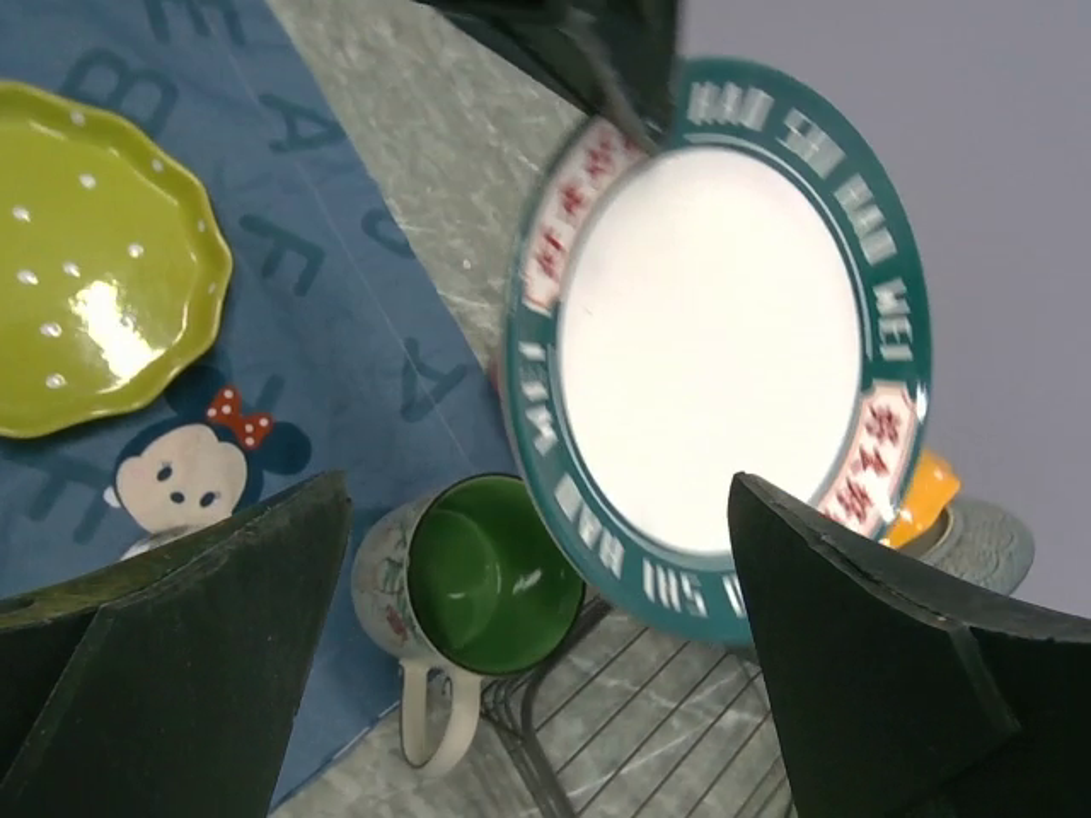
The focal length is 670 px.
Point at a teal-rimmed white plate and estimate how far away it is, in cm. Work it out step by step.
Pixel: (718, 319)
Edge pixels: (685, 636), (751, 63)
Size in pixels = √((751 − 685)² + (636 − 63)²) = 577 px
True size ≈ 19.4 cm
Distance from the camera = focal length × true size / size in pixels = 670 × 19.4 / 577 = 22.5 cm
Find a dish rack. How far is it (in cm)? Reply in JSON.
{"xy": [641, 723], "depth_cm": 48.7}
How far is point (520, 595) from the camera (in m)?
0.405
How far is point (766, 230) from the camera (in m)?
0.256
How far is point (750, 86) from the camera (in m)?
0.230
